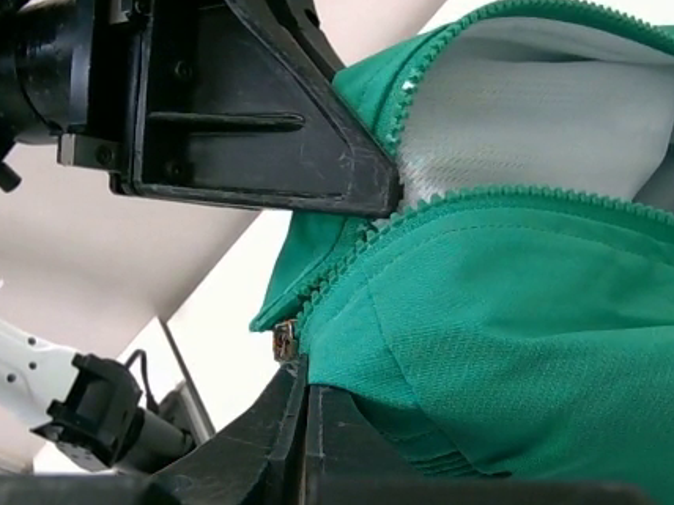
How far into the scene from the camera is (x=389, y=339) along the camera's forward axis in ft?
0.39

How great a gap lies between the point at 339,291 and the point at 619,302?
61 millimetres

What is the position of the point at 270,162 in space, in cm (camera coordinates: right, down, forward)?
(-1.9, -2.6, 18.1)

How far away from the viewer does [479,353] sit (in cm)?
11.3

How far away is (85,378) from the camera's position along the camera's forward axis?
20.89 inches

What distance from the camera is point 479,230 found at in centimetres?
13.6

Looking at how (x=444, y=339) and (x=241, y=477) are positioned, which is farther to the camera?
(x=444, y=339)

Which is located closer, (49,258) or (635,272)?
(635,272)

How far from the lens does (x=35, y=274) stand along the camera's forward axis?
31.28 inches

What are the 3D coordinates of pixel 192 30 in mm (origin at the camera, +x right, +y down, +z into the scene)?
(-45, -69, 196)

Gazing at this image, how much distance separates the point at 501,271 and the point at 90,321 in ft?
2.65

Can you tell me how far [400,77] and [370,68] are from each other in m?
0.01

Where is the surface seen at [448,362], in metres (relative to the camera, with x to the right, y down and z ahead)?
(0.021, 0.021, 0.114)

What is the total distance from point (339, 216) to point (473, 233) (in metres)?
0.05

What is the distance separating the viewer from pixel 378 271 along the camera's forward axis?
0.13m

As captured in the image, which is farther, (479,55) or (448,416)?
(479,55)

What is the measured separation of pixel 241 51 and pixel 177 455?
0.49 m

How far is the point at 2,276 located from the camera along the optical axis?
780 mm

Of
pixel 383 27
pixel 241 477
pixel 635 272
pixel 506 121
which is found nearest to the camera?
pixel 241 477

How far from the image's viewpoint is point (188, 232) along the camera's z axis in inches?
33.64

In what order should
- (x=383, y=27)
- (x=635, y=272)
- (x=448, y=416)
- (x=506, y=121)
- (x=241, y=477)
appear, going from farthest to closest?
1. (x=383, y=27)
2. (x=506, y=121)
3. (x=635, y=272)
4. (x=448, y=416)
5. (x=241, y=477)

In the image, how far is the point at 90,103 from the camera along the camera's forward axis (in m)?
0.19

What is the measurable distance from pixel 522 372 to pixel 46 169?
2.532ft
